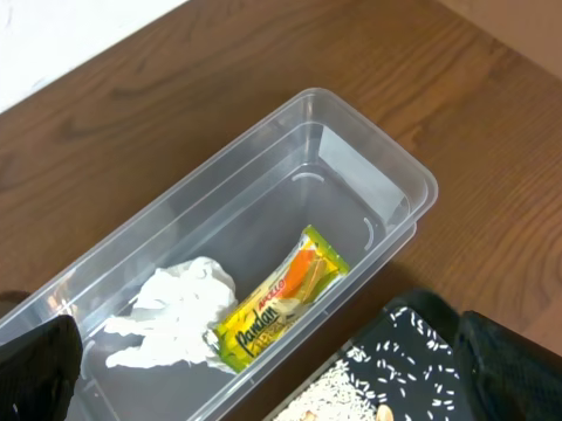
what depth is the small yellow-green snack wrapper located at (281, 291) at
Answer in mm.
326
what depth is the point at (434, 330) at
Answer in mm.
327
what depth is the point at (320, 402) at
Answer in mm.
308
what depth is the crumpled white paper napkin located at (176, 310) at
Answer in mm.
312
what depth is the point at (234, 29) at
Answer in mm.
476
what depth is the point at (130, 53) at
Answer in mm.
466
